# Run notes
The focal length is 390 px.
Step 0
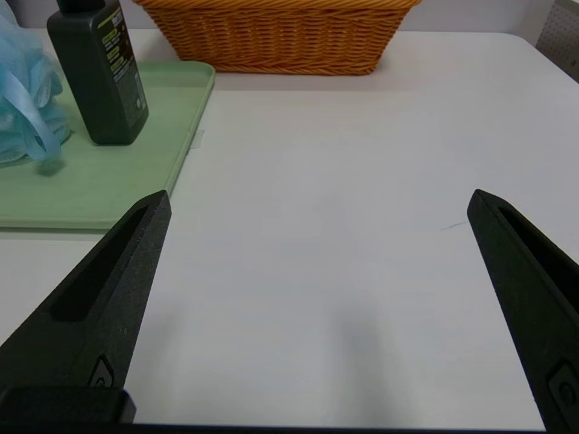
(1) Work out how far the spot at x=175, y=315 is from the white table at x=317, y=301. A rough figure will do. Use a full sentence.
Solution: The real-world distance between the spot at x=175, y=315 and the white table at x=317, y=301 is approximately 80 mm.
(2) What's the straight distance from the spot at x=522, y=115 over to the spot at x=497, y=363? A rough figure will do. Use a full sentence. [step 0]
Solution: Taking depth into account, the spot at x=522, y=115 and the spot at x=497, y=363 are 284 mm apart.
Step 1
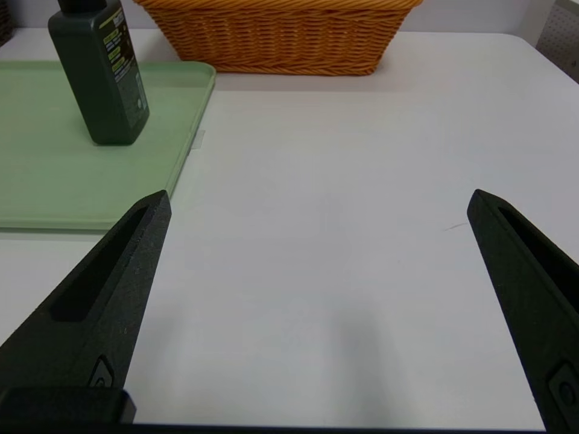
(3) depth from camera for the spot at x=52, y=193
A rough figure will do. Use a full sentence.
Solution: In this image, the depth of the spot at x=52, y=193 is roughly 288 mm.
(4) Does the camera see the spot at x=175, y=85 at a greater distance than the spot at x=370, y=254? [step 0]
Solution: yes
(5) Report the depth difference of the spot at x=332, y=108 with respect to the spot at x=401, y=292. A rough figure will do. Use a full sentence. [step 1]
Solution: The offset in depth of the spot at x=332, y=108 relative to the spot at x=401, y=292 is 167 mm.
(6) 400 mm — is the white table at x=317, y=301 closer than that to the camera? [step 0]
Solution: yes
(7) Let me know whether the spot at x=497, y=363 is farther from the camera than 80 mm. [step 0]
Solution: yes
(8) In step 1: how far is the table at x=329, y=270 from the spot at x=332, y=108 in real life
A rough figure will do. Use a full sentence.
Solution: The Euclidean distance from the spot at x=332, y=108 to the table at x=329, y=270 measures 211 mm.
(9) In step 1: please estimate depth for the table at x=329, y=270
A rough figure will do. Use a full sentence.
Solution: The depth of the table at x=329, y=270 is 240 mm.
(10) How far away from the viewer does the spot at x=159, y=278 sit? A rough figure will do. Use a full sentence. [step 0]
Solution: The distance from the camera to the spot at x=159, y=278 comes out to 233 mm.
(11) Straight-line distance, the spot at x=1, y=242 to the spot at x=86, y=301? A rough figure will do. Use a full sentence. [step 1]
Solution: The distance from the spot at x=1, y=242 to the spot at x=86, y=301 is 232 mm.
